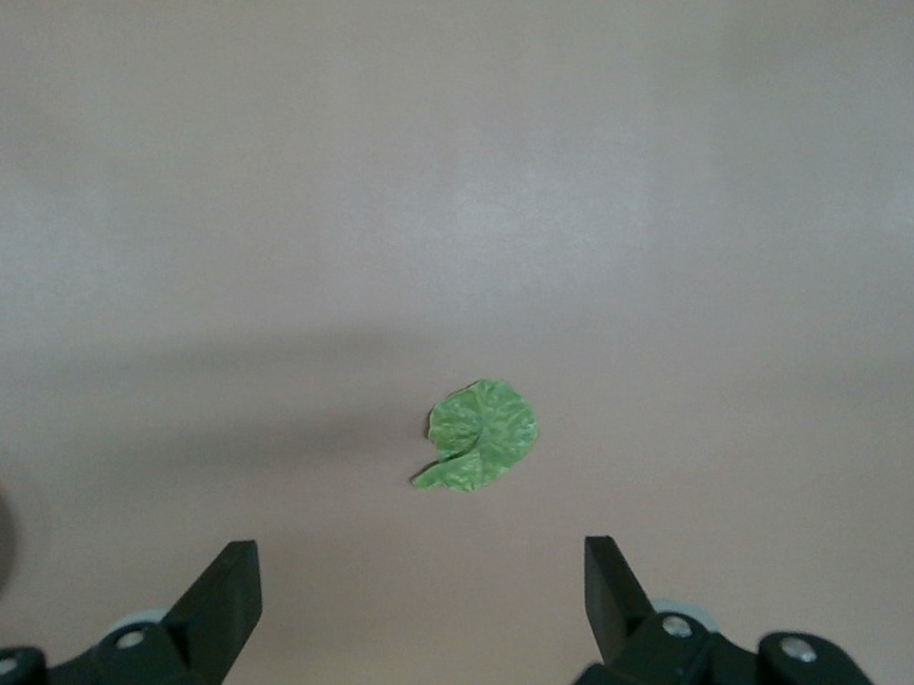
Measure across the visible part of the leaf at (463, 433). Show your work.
True span ≈ 10.1 cm
Endpoints: (442, 403), (495, 479)
Apparent span = √((495 − 442)² + (479 − 403)²) = 93 px
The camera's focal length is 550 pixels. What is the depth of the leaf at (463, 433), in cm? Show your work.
Depth = focal length × true span ÷ apparent span = 550 × 10.1 ÷ 93 = 59.7 cm
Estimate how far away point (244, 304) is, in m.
0.56
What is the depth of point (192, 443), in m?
0.57
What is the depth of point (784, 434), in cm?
61.1
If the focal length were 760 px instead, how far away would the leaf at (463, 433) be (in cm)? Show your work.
Depth = focal length × true span ÷ apparent span = 760 × 10.1 ÷ 93 = 82.5 cm
